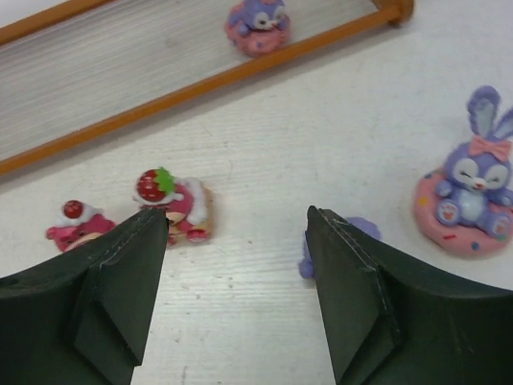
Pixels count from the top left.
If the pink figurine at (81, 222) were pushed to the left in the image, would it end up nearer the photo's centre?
no
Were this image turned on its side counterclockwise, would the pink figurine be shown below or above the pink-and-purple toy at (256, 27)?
below
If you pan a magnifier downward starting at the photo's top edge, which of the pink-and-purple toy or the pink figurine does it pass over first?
the pink-and-purple toy
